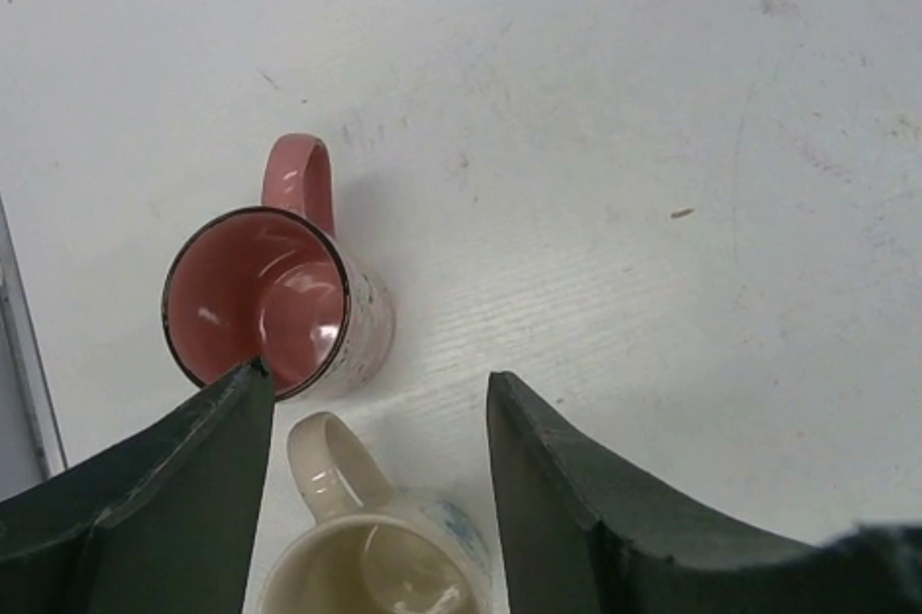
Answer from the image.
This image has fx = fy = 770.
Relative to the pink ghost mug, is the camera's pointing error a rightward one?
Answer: Yes.
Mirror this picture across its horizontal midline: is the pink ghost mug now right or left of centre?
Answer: Left.
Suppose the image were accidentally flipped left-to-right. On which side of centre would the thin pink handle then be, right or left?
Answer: Right.
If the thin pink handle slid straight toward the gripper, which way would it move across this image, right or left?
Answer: Right.
